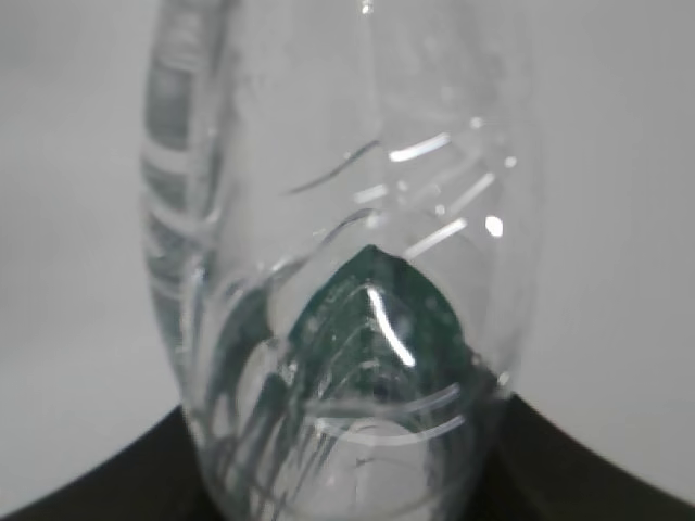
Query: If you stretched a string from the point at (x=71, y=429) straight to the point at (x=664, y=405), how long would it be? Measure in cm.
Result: 38.9 cm.
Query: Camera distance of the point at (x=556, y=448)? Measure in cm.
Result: 7.4 cm.
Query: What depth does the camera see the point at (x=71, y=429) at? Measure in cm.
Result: 31.0 cm.
